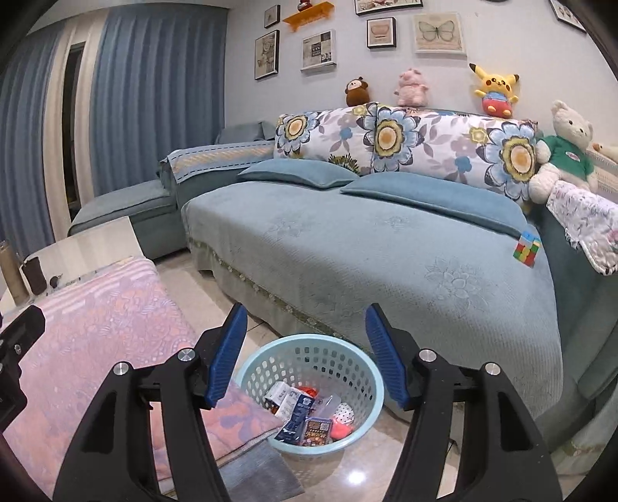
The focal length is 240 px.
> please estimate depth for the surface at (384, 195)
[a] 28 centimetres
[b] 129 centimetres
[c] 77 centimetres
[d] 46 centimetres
c
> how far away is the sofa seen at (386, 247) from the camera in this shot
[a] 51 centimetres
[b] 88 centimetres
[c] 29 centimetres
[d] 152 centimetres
a
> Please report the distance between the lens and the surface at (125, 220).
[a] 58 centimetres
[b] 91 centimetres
b
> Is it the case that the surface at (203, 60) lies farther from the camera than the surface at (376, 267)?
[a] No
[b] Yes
b
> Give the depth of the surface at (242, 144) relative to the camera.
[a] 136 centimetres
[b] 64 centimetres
a
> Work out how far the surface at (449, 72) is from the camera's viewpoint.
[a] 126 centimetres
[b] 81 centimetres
b
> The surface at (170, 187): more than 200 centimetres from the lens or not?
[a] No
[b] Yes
a
